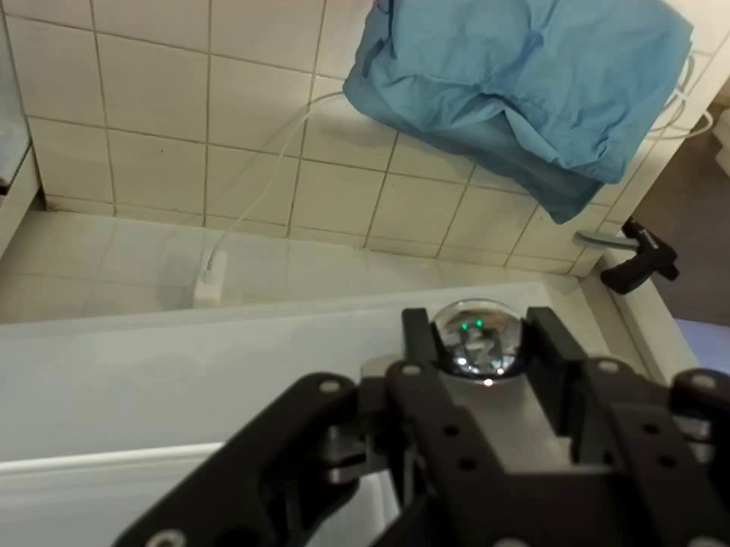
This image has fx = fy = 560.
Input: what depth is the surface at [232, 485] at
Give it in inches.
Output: ~3.6in
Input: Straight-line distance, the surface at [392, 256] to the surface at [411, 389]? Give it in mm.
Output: ~741mm
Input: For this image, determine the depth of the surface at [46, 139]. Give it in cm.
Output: ~68.6cm
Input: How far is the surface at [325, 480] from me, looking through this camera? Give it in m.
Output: ~0.119m
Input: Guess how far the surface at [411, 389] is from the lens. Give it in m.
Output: ~0.117m
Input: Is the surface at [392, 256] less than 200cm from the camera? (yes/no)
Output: Yes
